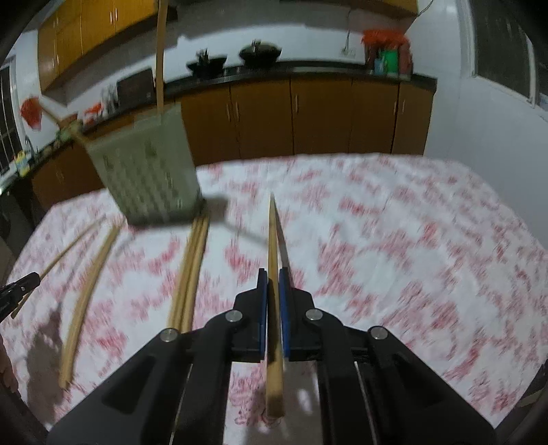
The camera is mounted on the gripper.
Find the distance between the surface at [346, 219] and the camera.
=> By my estimate, the surface at [346, 219] is 0.254 m from the camera.
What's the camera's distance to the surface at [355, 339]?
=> The surface at [355, 339] appears at a camera distance of 0.063 m.
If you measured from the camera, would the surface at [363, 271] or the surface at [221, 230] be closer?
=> In the depth comparison of the surface at [363, 271] and the surface at [221, 230], the closer one is the surface at [363, 271].
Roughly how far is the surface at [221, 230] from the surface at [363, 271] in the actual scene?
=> In the real scene, the surface at [221, 230] and the surface at [363, 271] are separated by 0.171 m, point to point.
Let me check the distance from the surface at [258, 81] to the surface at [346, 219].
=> The distance from the surface at [258, 81] to the surface at [346, 219] is 1.224 m.
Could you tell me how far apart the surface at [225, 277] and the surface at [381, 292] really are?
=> As the crow flies, the surface at [225, 277] to the surface at [381, 292] is 0.152 m.
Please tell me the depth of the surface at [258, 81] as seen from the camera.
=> In this image, the depth of the surface at [258, 81] is roughly 1.092 m.
